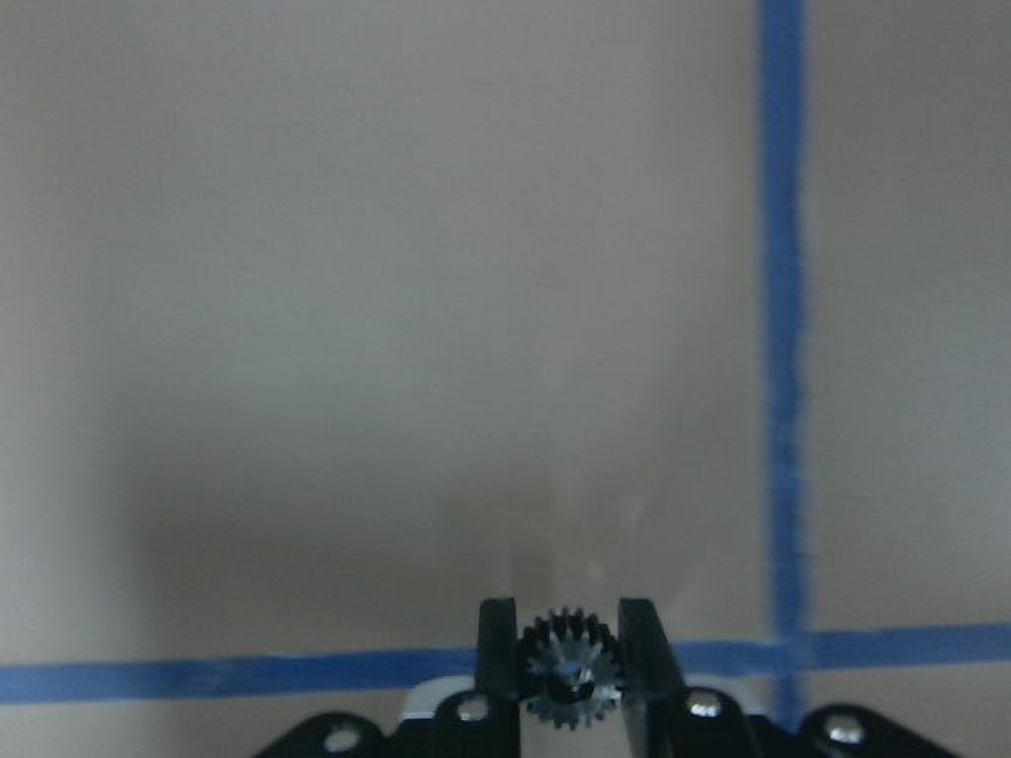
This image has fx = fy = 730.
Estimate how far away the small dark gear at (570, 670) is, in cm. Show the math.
Real size ≈ 2.4 cm
Edges: (564, 608), (577, 726)
Apparent size = √((577 - 564)² + (726 - 608)²) = 119 px
Depth = focal length · real size / apparent size = 730 · 2.4 / 119 = 14.7 cm
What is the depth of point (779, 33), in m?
0.183
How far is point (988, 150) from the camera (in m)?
0.188
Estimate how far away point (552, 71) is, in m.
0.187
